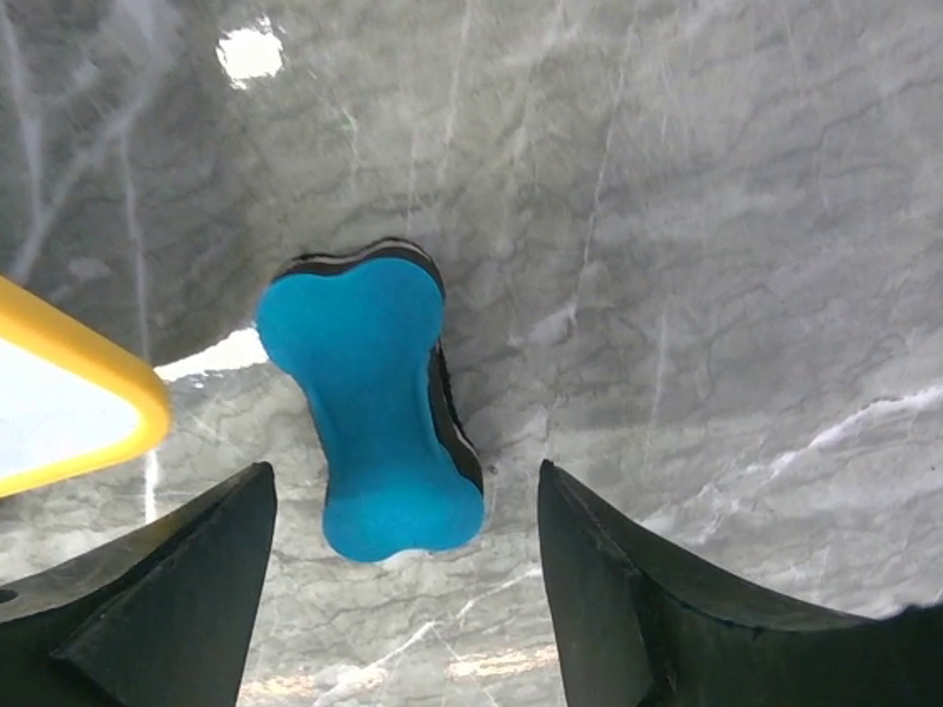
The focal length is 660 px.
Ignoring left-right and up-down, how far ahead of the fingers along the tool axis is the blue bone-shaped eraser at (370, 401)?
0.7 centimeters
